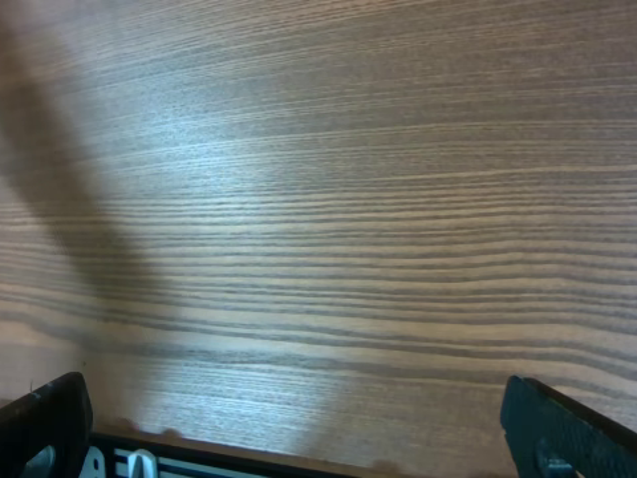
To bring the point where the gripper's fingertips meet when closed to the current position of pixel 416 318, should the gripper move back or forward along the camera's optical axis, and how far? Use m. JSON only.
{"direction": "forward", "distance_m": 0.221}

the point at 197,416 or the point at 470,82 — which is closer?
the point at 470,82

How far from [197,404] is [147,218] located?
17.3 cm

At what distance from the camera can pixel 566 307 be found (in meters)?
0.28

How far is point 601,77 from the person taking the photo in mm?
269

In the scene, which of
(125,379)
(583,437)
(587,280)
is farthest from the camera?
(125,379)

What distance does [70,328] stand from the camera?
42.4cm

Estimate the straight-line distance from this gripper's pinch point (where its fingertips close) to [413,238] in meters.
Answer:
0.23

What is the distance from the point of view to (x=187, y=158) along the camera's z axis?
366 millimetres

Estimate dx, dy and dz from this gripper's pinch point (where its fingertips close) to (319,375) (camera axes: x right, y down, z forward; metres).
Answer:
(0.004, 0.073, 0.248)

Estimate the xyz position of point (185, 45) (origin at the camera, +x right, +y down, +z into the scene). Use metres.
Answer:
(-0.113, -0.164, 0.359)

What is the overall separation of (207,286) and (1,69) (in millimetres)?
321

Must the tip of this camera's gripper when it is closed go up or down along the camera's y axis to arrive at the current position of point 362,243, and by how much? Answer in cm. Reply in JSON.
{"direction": "up", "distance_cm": 3.1}

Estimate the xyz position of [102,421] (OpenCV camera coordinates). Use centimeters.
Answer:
(-21.5, 18.2, 42.0)

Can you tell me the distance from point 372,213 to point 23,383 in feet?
1.38

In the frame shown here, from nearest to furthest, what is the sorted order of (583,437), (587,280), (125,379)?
1. (583,437)
2. (587,280)
3. (125,379)

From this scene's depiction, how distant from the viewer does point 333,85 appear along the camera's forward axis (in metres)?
0.32

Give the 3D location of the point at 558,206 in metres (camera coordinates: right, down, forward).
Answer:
(0.155, -0.021, 0.282)

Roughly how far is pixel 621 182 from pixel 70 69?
0.46m

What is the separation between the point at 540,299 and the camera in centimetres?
28.9

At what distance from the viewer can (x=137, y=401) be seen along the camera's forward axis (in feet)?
1.32

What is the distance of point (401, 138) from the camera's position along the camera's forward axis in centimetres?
31.0

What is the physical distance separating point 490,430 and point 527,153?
193mm

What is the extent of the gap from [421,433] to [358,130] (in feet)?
0.75

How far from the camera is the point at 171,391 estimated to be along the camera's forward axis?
0.39 metres

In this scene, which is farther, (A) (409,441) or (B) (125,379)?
(B) (125,379)
